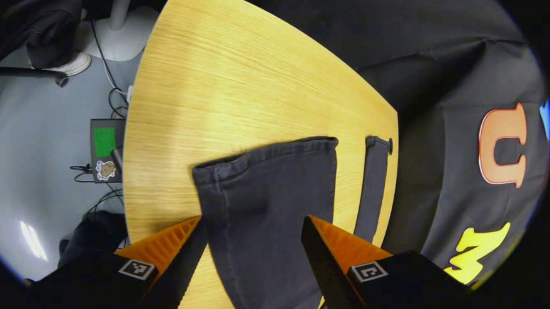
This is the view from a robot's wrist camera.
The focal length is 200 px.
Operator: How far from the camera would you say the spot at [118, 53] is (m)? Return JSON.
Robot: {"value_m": 0.508}
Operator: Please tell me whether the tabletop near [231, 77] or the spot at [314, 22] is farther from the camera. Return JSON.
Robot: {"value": "spot at [314, 22]"}
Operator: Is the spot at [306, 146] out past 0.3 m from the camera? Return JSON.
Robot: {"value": false}
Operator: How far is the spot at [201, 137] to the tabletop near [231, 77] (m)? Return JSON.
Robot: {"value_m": 0.062}
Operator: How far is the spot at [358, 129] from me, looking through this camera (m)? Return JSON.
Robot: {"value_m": 0.331}
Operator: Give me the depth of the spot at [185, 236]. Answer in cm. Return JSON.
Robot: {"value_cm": 10.2}
